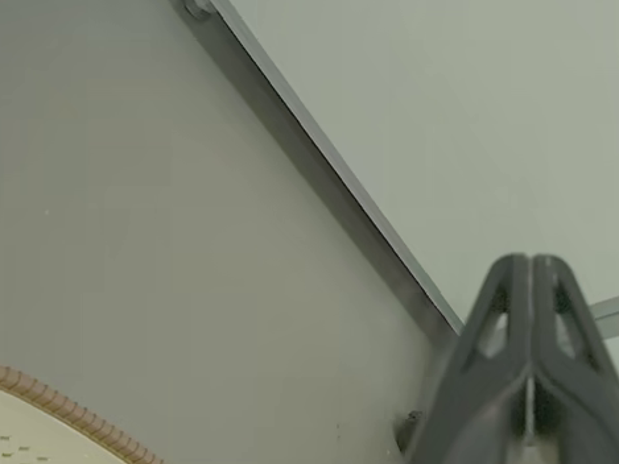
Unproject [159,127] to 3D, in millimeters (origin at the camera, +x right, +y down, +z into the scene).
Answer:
(-149, -110, 757)

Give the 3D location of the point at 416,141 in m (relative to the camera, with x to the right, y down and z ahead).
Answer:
(0.130, -0.112, 0.802)

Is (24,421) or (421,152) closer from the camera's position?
(24,421)

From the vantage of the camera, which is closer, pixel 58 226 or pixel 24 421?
pixel 24 421

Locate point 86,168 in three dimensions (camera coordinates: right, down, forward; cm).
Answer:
(-19.5, -5.8, 67.8)

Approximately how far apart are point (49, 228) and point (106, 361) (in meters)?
0.123

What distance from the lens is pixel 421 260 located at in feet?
2.990

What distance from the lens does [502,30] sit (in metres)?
0.680

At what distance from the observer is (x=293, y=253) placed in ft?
2.775

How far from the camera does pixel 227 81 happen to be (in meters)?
0.864

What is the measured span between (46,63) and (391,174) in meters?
0.379

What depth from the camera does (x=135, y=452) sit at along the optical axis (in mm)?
443

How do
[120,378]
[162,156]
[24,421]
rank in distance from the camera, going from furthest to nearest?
[162,156] → [120,378] → [24,421]

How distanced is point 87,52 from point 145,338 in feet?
0.948

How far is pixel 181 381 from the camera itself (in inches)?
26.45

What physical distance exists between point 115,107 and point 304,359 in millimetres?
336

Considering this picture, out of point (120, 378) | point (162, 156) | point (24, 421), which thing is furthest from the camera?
point (162, 156)

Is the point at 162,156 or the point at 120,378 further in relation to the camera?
the point at 162,156

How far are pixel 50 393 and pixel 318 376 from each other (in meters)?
0.425

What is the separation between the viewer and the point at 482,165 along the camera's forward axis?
78.8cm

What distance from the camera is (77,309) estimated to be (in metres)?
0.623

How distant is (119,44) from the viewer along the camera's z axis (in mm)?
757

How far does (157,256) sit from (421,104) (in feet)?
1.083
